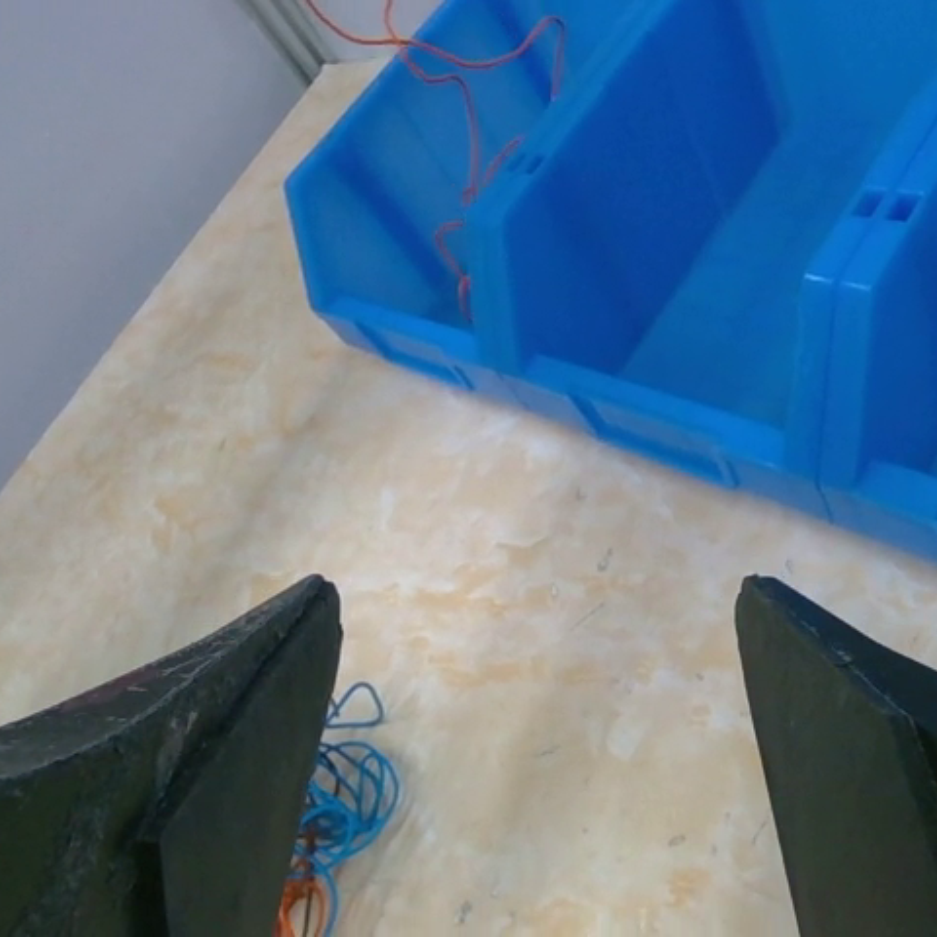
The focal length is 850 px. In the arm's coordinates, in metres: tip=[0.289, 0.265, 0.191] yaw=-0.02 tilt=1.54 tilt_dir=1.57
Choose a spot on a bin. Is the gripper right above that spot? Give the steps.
Bin: pixel (615, 420)
Spot straight below the gripper: (776, 838)
Gap right in the image: about -0.030 m
Gap up in the image: about 0.153 m
Image right, in the arm's axes = (cos(yaw), sin(yaw)) = (cos(-0.02), sin(-0.02)) = (1.000, -0.020)
Image up, in the arm's axes = (-sin(yaw), cos(yaw)) = (0.020, 1.000)
Move = gap right * image right + gap up * image up = -0.030 * (1.000, -0.020) + 0.153 * (0.020, 1.000) = (-0.027, 0.154) m
New position = tip + move = (0.289, 0.265) + (-0.027, 0.154) = (0.262, 0.419) m
Length of the move = sqrt((-0.027)^2 + 0.154^2) = 0.156 m
Lined up (within 0.02 m)? 0.156 >= 0.02, so no
